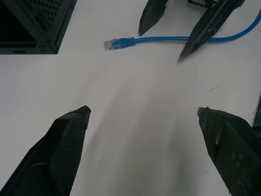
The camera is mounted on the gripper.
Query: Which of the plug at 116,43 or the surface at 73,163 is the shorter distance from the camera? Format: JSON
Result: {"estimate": "surface at 73,163"}
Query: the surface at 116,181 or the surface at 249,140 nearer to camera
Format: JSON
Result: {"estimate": "surface at 249,140"}
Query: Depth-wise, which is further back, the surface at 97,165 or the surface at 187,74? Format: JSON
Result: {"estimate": "surface at 187,74"}
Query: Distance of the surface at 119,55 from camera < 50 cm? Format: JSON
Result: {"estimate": true}
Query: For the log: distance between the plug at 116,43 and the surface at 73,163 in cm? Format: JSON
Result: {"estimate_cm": 16.2}
